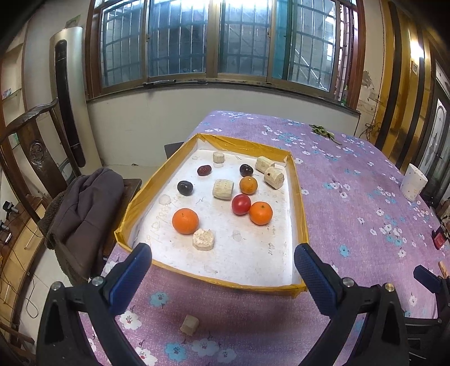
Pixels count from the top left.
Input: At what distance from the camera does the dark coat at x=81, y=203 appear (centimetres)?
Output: I'd say 50 cm.
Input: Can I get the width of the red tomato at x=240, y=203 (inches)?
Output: Close to 1 in.
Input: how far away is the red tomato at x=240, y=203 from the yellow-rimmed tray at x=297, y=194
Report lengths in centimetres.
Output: roughly 10 cm
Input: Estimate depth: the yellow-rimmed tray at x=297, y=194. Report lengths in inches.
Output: 10 in.
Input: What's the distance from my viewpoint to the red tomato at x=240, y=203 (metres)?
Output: I'd say 0.25 m.
